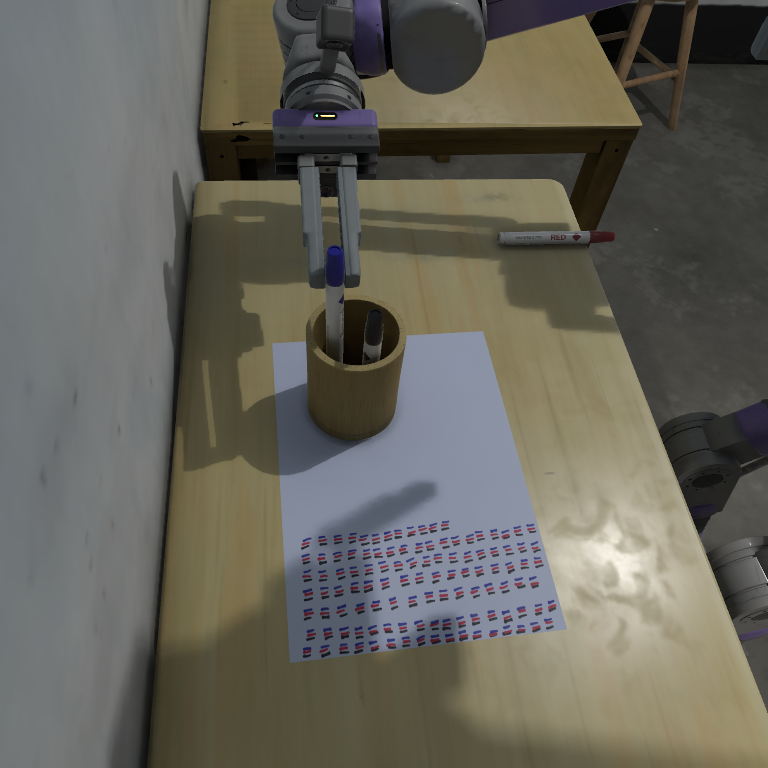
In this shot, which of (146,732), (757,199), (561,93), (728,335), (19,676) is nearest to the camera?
(19,676)

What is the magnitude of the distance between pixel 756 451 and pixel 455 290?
1.905 feet

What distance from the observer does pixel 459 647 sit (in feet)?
1.70

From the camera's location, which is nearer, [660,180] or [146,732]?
[146,732]

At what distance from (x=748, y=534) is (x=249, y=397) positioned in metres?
1.21

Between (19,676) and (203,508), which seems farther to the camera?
(203,508)

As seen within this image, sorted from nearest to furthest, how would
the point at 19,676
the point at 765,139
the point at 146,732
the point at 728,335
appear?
the point at 19,676
the point at 146,732
the point at 728,335
the point at 765,139

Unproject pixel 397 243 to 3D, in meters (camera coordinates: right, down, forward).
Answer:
(0.015, -0.155, 0.767)

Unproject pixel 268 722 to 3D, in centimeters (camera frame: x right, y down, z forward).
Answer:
(-7.9, 23.3, 47.9)

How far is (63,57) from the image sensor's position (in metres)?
0.36

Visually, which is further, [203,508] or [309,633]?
[203,508]

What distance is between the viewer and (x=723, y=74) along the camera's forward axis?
2491 millimetres

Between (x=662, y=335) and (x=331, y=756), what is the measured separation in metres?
1.50

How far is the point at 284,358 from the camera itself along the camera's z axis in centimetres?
66.3

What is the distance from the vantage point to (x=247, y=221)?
2.526 feet

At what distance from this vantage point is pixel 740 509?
1.46 m

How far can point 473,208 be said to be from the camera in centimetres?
81.1

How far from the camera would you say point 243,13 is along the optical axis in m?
1.03

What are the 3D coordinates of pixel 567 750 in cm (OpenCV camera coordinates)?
(12.7, 25.4, 48.2)

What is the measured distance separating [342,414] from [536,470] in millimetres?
178

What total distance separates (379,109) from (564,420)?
50.4 centimetres

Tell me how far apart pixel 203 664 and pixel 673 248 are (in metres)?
1.80

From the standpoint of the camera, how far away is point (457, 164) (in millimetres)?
2073
